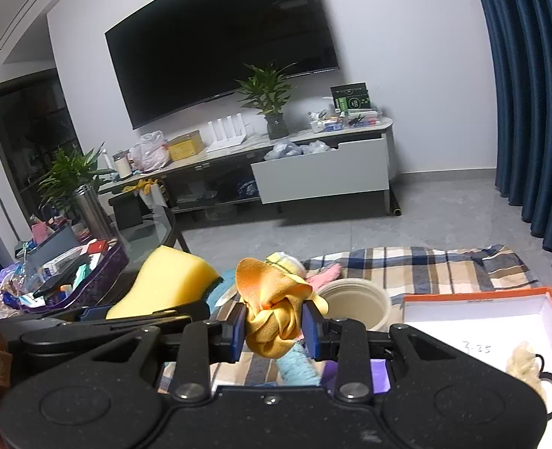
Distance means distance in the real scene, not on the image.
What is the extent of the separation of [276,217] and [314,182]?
1.289 ft

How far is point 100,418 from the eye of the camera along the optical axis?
0.127 feet

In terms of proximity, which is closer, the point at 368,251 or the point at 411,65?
the point at 368,251

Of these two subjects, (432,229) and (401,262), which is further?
(432,229)

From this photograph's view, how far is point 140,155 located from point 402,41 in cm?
158.5

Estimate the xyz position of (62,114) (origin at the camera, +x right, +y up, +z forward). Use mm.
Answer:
(-2161, 1158, 2109)

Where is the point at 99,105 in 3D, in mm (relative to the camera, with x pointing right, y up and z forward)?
(-1388, 964, 1769)

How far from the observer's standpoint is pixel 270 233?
143.4cm

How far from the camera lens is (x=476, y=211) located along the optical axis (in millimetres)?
1132

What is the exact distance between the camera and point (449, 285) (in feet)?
1.190

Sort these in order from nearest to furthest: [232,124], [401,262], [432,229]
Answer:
[401,262]
[432,229]
[232,124]

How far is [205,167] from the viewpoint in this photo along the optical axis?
1.383 metres

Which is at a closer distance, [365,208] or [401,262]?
[401,262]

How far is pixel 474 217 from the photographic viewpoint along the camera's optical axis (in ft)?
3.636

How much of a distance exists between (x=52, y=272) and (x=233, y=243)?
39.17 inches

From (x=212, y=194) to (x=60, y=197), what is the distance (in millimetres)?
934

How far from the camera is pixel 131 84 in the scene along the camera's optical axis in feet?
5.044

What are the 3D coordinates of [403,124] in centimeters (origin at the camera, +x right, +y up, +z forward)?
(70.3, 56.1, 138.5)

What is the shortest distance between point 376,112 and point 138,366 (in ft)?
4.630

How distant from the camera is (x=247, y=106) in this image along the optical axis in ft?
4.392

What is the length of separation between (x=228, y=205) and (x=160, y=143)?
0.581 meters

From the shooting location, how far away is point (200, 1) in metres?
1.181

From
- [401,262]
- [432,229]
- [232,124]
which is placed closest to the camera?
[401,262]
